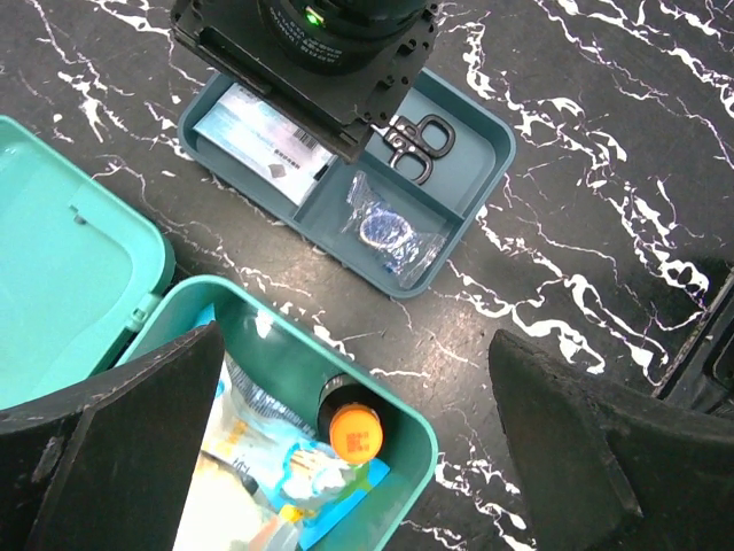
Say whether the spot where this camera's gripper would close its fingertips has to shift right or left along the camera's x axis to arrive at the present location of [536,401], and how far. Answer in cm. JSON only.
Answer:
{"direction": "right", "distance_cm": 4.5}

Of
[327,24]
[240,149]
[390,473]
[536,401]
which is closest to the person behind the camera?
[536,401]

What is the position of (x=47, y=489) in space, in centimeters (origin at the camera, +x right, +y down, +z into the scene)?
(-4.7, 3.2, 6.7)

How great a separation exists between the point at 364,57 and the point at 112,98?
10.28 inches

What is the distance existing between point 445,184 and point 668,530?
31.3cm

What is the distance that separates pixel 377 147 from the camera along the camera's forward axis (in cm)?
35.6

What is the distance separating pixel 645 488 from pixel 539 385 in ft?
0.131

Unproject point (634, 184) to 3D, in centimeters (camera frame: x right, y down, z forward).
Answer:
(22.9, -7.8, 36.9)

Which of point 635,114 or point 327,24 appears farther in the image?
point 635,114

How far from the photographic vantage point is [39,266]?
0.840ft

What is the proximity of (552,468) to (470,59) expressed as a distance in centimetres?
35.2

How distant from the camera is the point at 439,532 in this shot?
1.113ft

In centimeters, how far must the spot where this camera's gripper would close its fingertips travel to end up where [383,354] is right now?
20.2

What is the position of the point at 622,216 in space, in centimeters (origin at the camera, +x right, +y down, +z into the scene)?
(21.7, -5.1, 36.7)

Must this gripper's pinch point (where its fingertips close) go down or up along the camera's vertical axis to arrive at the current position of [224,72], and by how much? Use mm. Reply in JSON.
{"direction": "up", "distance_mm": 112}

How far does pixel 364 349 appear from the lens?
1.133 feet

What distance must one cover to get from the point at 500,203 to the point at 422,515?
0.819 feet

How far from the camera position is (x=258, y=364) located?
0.338 meters

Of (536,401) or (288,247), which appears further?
(288,247)

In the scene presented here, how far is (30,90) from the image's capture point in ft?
1.123

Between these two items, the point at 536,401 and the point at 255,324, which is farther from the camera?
the point at 255,324

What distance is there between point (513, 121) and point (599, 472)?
0.340 meters

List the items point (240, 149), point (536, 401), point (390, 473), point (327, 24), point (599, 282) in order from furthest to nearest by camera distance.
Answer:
point (599, 282), point (240, 149), point (390, 473), point (327, 24), point (536, 401)

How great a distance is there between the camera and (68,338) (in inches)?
9.60

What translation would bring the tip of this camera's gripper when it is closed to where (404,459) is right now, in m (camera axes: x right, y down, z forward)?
(0.027, 0.083, 0.102)

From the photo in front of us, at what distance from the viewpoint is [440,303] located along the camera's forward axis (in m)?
0.352

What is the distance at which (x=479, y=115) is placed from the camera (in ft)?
1.113
